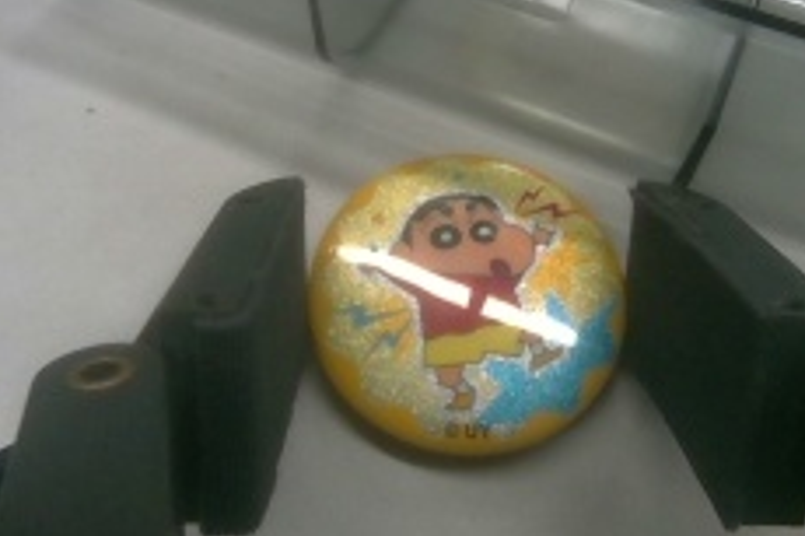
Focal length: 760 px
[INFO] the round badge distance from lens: 9cm.
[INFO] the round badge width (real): 4cm.
